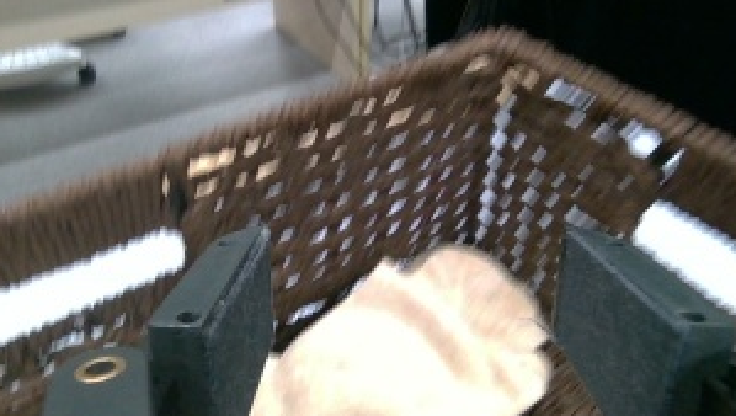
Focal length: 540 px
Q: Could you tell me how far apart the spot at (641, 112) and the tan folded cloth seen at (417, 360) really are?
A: Around 125 millimetres.
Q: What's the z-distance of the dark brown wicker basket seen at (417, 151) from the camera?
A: Around 233 millimetres.
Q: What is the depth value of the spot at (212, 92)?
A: Around 1675 millimetres.
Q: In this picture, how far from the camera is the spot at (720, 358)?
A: Around 68 millimetres.
